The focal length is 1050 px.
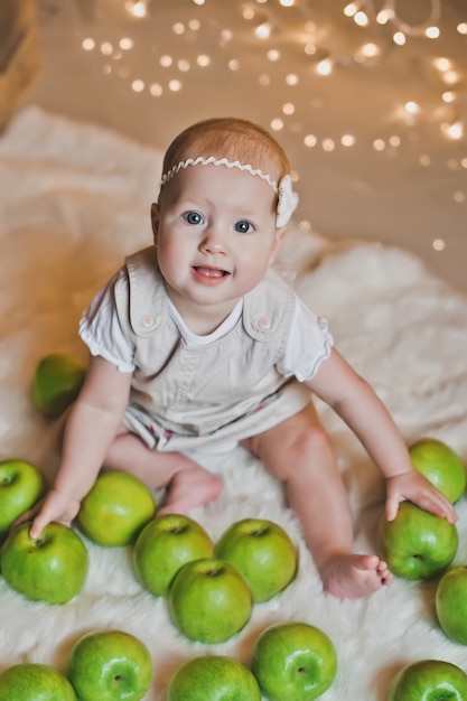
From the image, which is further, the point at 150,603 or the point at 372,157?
the point at 372,157

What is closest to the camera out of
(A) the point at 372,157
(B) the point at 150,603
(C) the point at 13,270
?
(B) the point at 150,603

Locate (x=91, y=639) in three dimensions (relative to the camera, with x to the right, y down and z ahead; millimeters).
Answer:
(-157, 319, 1151)

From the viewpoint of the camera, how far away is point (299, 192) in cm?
207

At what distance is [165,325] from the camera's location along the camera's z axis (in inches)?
50.8

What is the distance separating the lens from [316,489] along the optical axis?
4.55 ft

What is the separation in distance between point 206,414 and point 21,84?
1162 mm

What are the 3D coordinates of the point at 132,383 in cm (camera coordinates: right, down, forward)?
(-13, 4, 138)

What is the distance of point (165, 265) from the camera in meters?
1.19

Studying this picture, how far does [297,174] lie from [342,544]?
981mm

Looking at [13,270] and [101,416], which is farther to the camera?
[13,270]

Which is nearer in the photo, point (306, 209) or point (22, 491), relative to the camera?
point (22, 491)

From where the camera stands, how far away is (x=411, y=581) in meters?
1.32

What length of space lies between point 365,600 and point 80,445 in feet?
1.33

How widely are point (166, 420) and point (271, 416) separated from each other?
14 centimetres

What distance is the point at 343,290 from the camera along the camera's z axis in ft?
5.80

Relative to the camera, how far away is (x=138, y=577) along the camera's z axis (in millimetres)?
1288

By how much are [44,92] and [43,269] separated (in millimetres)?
630

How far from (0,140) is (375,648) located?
1.28 meters

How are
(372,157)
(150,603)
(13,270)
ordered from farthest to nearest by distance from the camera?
(372,157) > (13,270) > (150,603)

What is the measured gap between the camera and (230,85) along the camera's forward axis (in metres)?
2.27

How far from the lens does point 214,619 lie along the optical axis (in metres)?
1.20

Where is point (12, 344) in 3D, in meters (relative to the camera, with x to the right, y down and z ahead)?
(-0.34, -0.01, 1.61)
